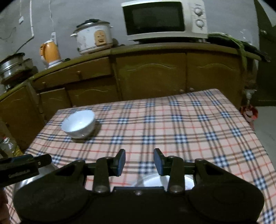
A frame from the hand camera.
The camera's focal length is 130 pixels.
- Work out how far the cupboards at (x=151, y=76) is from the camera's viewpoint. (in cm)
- 63.8 centimetres, roughly.
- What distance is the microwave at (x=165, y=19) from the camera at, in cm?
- Around 50.5 centimetres.
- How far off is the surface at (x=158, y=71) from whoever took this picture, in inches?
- Roughly 24.4 inches from the viewpoint.
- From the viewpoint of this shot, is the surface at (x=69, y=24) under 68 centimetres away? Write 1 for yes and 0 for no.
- 0
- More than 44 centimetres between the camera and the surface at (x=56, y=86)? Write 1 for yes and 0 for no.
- 1
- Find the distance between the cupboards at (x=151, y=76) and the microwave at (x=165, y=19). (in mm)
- It comes to 336 millimetres.
